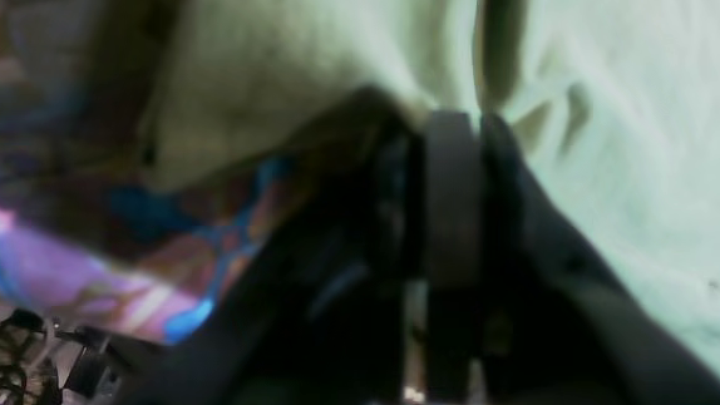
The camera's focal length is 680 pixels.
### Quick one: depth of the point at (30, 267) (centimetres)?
15.1 cm.

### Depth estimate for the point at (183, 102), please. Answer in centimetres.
14.2 cm.

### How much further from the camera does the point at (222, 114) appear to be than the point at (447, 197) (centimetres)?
4.1 cm.

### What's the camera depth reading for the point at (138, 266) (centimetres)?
16.2 cm.

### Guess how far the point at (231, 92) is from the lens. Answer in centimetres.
13.9 cm.

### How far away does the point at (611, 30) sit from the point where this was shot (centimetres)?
22.2 cm.

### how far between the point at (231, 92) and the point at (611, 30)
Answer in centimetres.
14.3 cm.

